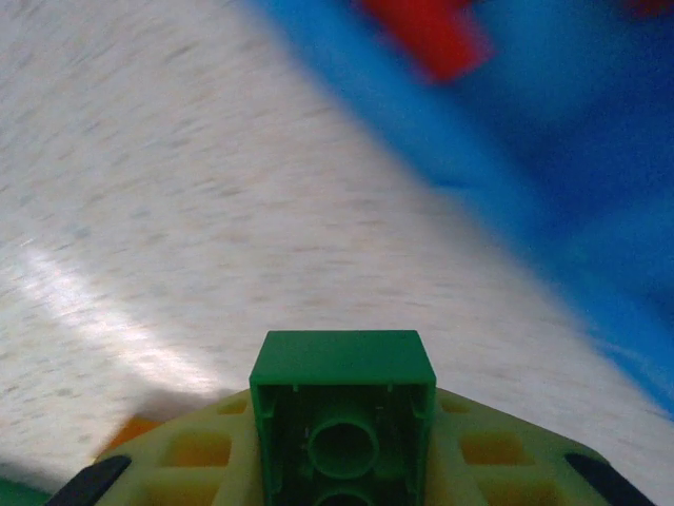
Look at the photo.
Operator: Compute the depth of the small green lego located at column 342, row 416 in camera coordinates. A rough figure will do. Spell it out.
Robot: Seventy-two millimetres
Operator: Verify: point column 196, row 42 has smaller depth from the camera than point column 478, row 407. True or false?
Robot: False
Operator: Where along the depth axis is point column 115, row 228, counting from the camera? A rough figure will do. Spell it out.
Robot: One hundred seventy-eight millimetres
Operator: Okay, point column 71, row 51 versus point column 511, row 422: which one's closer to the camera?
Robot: Point column 511, row 422
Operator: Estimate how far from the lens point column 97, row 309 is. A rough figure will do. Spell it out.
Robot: One hundred eighty-two millimetres
